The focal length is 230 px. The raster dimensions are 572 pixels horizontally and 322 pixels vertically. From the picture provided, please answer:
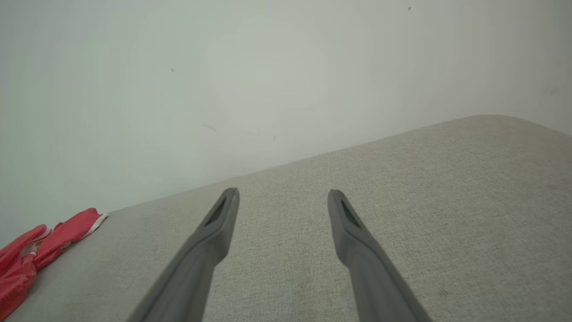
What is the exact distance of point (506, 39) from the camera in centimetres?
49.0

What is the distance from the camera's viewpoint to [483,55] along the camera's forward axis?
508 millimetres

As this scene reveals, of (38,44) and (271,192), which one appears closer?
(271,192)

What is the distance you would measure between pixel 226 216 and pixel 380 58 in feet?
1.832

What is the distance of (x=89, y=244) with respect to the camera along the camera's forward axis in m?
0.387

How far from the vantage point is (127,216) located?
454mm

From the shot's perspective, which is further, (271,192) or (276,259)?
(271,192)

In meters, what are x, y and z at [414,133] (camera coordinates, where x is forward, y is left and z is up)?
(0.401, -0.226, 0.049)

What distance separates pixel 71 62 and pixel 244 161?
1.648ft

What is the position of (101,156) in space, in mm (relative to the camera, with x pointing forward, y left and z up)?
(666, 559, 14)

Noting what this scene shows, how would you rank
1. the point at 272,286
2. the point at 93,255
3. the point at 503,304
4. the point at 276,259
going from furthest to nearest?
the point at 93,255 → the point at 276,259 → the point at 272,286 → the point at 503,304

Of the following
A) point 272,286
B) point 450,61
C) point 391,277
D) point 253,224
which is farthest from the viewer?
point 450,61

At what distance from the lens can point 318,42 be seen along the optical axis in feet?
1.672

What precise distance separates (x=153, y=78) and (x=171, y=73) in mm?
52

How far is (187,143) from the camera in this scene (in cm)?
63.6

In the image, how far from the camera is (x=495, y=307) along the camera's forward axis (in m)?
0.148

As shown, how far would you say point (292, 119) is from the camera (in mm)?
595

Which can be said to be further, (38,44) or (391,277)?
(38,44)

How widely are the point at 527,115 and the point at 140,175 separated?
1.102 m

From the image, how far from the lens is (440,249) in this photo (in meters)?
0.193

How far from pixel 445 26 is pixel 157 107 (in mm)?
711

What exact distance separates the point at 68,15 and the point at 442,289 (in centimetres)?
83.5

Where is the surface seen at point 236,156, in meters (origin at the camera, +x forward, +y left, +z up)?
(0.649, 0.144, 0.012)
